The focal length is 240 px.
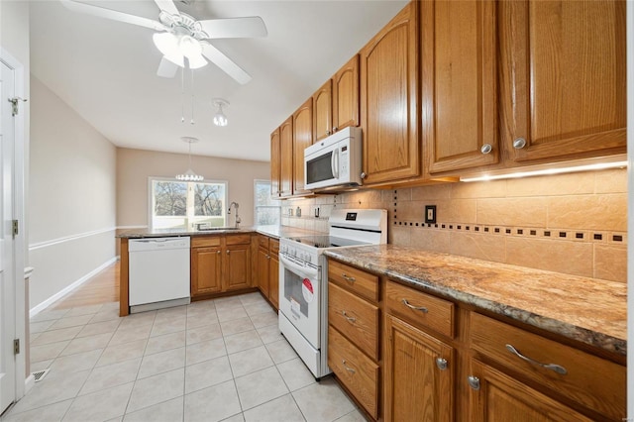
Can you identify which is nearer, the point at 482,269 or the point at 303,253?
the point at 482,269

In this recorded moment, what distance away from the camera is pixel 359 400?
1.30m

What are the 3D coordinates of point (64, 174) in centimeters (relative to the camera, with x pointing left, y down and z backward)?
(329, -47, -310)

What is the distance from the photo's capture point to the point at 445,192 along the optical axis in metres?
1.48

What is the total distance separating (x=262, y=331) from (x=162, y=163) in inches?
198

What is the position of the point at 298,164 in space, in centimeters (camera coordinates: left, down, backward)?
(20, -50, -258)

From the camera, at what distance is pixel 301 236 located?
2.39 m

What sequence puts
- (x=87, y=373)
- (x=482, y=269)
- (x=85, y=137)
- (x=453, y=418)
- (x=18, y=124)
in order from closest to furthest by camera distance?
1. (x=453, y=418)
2. (x=482, y=269)
3. (x=18, y=124)
4. (x=87, y=373)
5. (x=85, y=137)

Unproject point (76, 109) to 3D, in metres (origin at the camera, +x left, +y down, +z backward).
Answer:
(3.30, -1.39, -3.27)

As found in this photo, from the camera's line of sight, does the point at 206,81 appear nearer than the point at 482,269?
No

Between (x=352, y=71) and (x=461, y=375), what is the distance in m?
1.86

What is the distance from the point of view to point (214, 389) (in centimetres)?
151

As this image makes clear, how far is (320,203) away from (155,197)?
4.59 metres

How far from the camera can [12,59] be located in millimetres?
1341

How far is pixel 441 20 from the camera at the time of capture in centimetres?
114

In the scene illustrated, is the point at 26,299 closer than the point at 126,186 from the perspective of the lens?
Yes

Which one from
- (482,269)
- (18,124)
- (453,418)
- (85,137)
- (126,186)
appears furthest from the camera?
(126,186)

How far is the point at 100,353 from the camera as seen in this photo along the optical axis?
189cm

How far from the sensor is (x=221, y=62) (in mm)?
1702

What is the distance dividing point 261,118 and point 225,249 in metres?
1.94

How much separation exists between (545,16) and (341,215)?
1700 mm

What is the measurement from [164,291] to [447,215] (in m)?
2.96

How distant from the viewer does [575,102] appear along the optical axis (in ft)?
2.49
